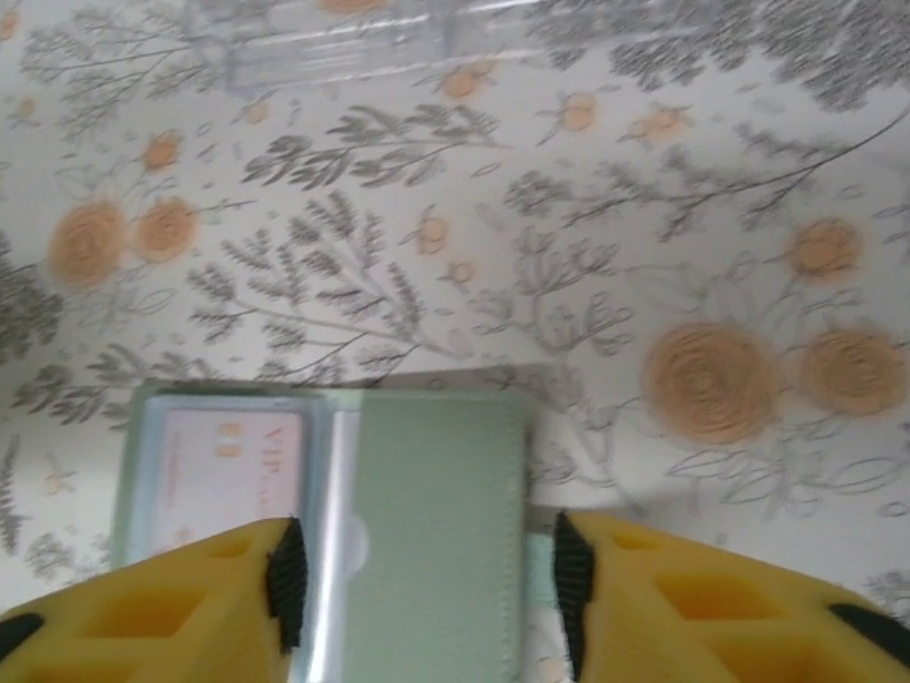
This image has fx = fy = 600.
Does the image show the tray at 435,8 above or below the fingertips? Above
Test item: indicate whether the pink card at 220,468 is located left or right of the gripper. Left
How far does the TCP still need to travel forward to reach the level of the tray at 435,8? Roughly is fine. About 20 cm
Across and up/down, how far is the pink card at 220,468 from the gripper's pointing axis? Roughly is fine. 7 cm left and 7 cm down
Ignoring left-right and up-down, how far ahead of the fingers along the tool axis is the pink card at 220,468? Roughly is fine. About 10 cm
